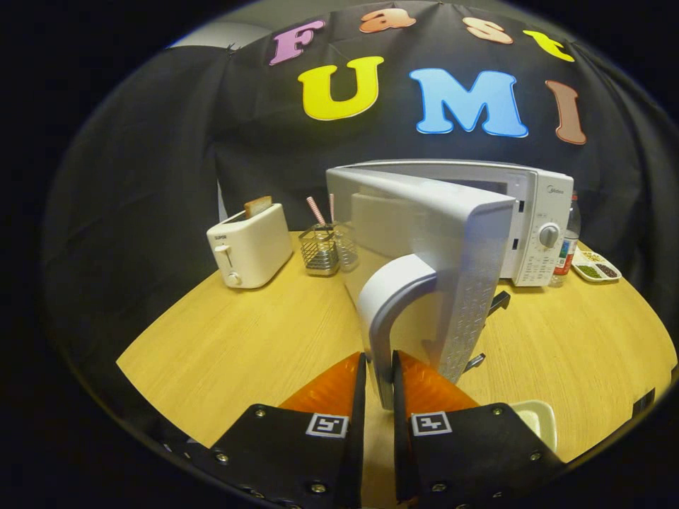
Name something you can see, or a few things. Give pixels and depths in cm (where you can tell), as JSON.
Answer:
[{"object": "wooden table", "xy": [239, 339], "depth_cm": 35.3}, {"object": "white toaster", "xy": [250, 244], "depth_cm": 47.9}, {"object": "small divided tray", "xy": [596, 268]}, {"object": "latch hooks", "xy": [497, 302]}, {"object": "white microwave", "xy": [536, 212], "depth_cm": 25.4}, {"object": "bottle", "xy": [566, 247], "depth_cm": 26.9}]

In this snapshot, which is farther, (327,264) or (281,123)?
(281,123)

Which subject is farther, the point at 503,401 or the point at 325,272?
the point at 325,272

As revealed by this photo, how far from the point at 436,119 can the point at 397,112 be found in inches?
4.98

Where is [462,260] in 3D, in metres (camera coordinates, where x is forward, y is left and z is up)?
(0.087, -0.051, -0.003)

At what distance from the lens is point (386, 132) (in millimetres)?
640

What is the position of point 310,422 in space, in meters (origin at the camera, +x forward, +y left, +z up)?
(0.063, 0.014, -0.069)

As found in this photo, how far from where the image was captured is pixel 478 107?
18.46 inches

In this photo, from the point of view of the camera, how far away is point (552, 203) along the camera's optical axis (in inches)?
9.18

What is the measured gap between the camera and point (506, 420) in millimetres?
44

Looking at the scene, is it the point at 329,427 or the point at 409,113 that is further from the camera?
the point at 409,113

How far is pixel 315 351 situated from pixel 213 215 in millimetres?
897

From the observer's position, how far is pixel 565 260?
0.919ft

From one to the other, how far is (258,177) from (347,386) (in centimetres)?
94.5

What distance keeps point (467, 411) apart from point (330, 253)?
49.3 centimetres

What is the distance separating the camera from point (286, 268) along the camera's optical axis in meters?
0.59

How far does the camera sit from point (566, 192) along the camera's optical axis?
212 mm

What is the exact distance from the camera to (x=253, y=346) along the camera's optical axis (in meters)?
0.34
